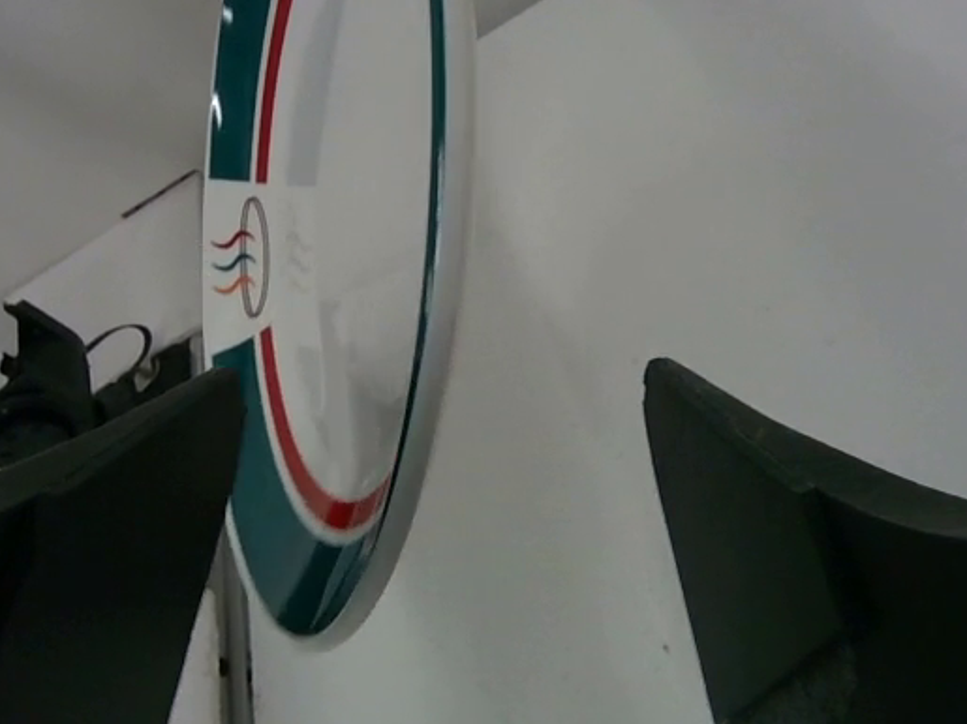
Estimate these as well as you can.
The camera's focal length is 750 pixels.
The distance from the gripper fingertips to the plate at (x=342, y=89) is what? (in centimetres) Answer: approx. 8.7cm
